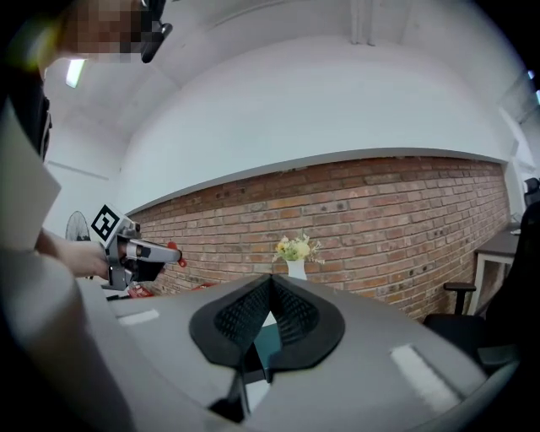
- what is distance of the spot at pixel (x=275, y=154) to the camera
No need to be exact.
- Roughly 58 centimeters.
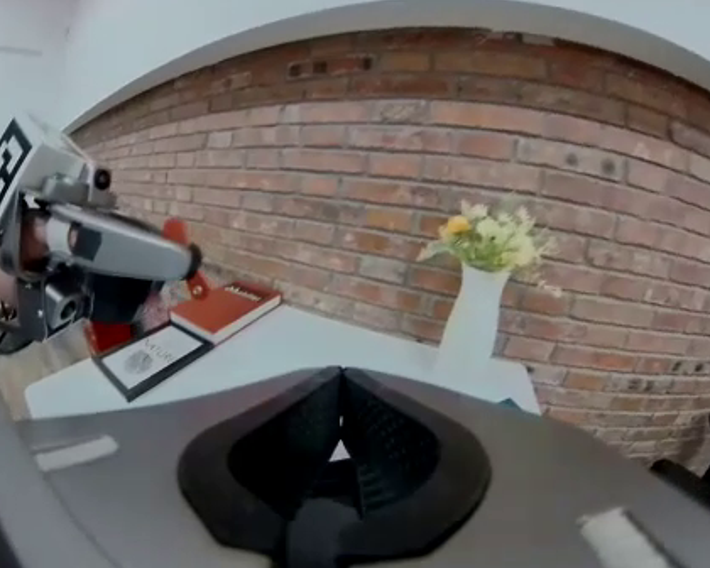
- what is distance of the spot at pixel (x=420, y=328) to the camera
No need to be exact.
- Roughly 61 centimeters.
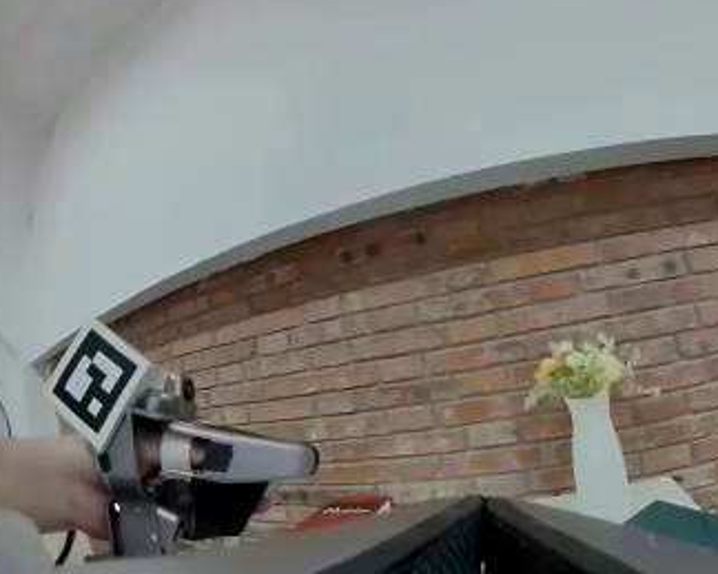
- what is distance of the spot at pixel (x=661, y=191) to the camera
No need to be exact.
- Roughly 52 centimeters.
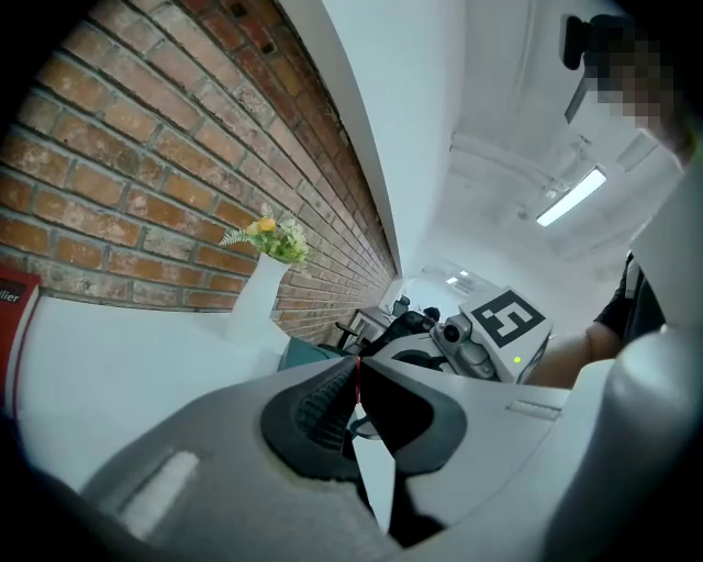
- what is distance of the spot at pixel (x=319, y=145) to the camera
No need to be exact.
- Roughly 43 centimeters.
